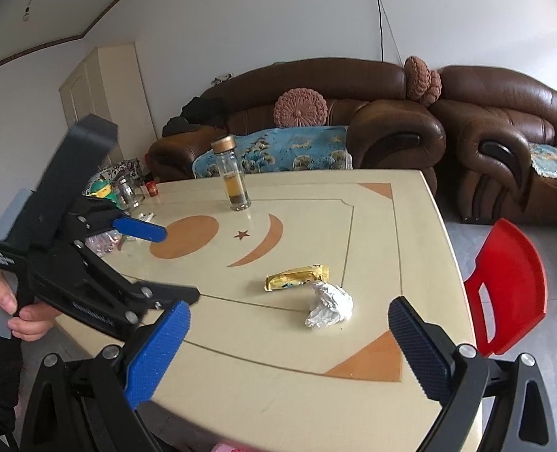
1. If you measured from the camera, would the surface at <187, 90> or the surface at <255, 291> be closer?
Closer: the surface at <255, 291>
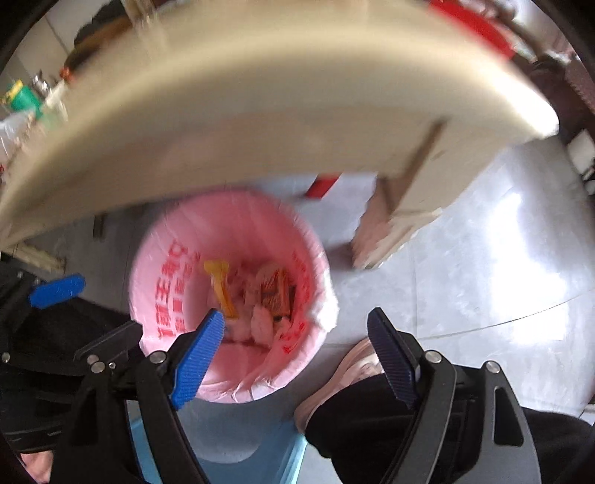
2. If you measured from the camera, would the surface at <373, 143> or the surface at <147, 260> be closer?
Closer: the surface at <373, 143>
